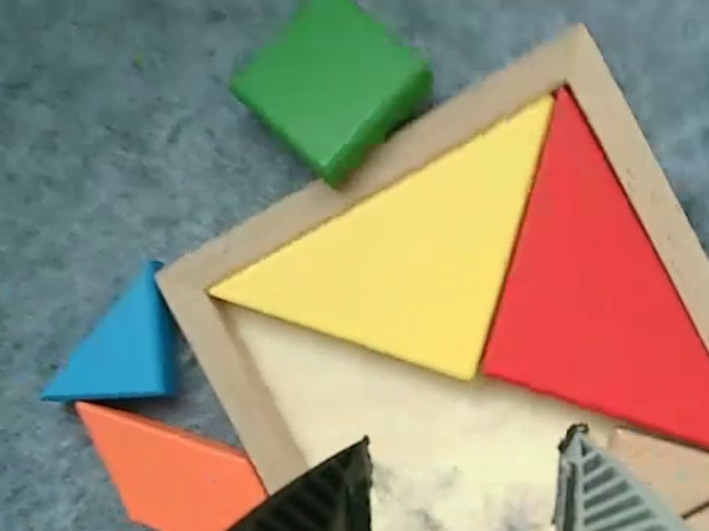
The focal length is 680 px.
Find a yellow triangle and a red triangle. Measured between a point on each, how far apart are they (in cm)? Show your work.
Yellow triangle: pixel (400, 274), depth ~ 16.5 cm
Red triangle: pixel (596, 332), depth ~ 16.1 cm
Difference in the image plane ~ 4.8 cm
Depth difference = 16.5 - 16.1 = 0.4 cm
Total distance = sqrt(difference in the image plane**2 + depth difference**2) = sqrt(4.8**2 + 0.4**2) = 4.8 cm
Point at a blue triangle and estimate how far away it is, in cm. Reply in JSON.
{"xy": [124, 360], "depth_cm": 17.5}
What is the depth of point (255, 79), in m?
0.162
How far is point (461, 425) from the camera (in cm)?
17.3
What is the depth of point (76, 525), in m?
0.188
